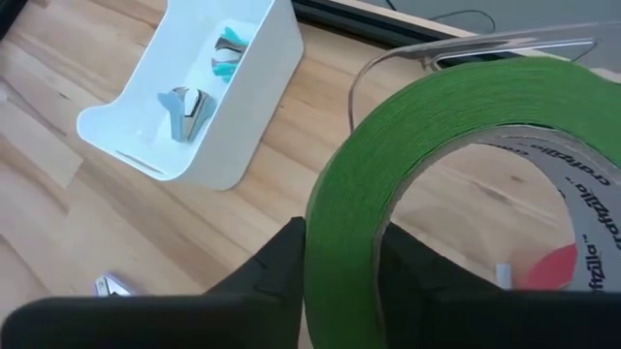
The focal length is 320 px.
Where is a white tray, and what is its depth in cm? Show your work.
Position in the image: (123, 126)
Endpoints: (147, 49), (271, 115)
Size in pixels = √((271 - 147)² + (115 - 49)²) = 140 px
True size ≈ 14.2 cm
Distance from the camera = focal length · true size / size in pixels = 320 · 14.2 / 140 = 32.5 cm
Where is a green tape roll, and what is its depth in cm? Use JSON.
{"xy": [539, 93], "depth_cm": 8.5}
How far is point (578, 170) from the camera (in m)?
0.099
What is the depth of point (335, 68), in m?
0.302
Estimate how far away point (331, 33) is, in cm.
31.2
